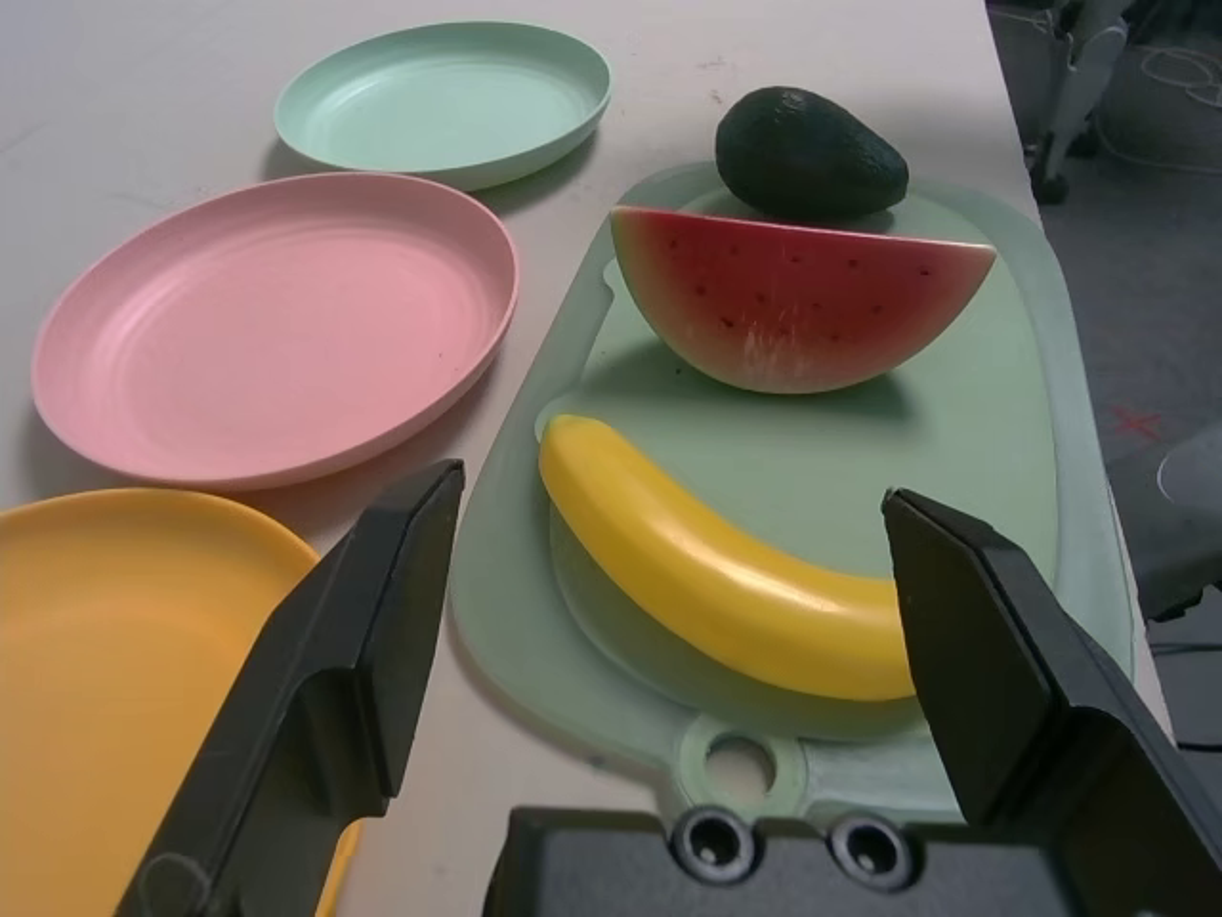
Does dragging the avocado leftward take it away from the middle of the image?
Answer:
no
Which edge of the photo, right or left, is the curved yellow banana nearer to?
Answer:
right
Sweeping your eyes across from the right edge, would the avocado be seen before or after the midpoint?
Answer:
before
